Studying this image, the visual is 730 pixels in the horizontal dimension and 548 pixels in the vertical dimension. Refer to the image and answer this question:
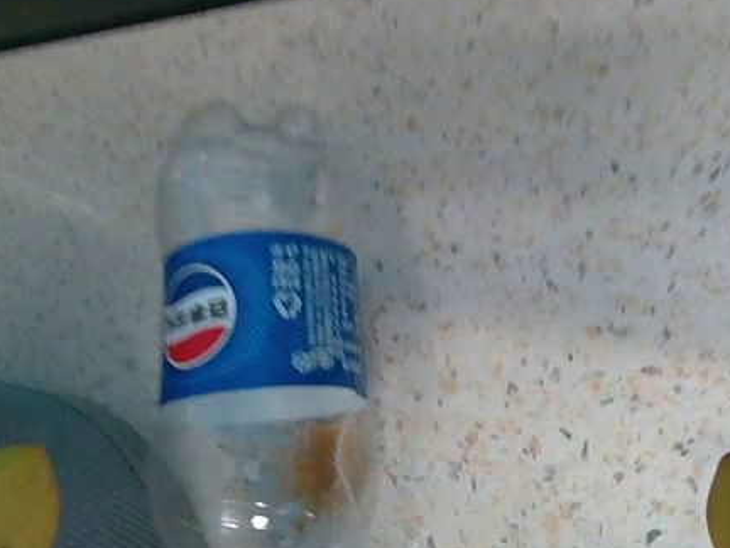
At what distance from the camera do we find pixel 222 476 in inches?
6.43

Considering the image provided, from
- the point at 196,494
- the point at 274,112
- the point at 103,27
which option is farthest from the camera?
the point at 103,27

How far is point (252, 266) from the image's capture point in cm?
16.9

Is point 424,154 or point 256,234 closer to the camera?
point 256,234

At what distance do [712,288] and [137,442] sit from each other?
19.6 cm

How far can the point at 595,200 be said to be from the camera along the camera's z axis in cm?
19.1

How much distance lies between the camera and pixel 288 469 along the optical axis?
0.164 metres

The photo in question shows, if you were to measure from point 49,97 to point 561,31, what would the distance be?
25.2 cm

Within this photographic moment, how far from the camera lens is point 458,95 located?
22.1cm

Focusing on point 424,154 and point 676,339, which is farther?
point 424,154

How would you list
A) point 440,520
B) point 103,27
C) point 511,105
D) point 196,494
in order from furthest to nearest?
point 103,27 → point 511,105 → point 440,520 → point 196,494

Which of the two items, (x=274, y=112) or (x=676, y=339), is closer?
(x=676, y=339)

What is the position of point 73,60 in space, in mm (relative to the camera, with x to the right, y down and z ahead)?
(-147, -108, 326)

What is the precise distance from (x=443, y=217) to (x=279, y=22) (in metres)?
0.120

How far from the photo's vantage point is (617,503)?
169 millimetres

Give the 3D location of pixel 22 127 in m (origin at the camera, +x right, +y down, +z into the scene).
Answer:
(-0.174, -0.074, 0.331)

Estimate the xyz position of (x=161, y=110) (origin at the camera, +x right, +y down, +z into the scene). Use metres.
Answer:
(-0.090, -0.072, 0.287)

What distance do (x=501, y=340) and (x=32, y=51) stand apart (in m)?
0.300

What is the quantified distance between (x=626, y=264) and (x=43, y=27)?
0.305 m

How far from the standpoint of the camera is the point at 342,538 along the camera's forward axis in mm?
169

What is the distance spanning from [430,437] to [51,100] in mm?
258

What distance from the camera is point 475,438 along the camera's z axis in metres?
0.189

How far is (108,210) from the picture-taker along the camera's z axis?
28.4 cm
